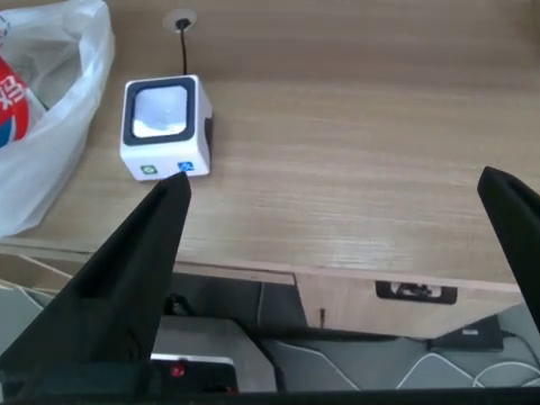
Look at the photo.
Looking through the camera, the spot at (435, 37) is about 51.5 cm away.
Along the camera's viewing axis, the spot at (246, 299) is 104.3 cm out.
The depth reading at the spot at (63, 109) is 46.9 cm.
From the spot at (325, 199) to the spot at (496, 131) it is 23.7 cm.
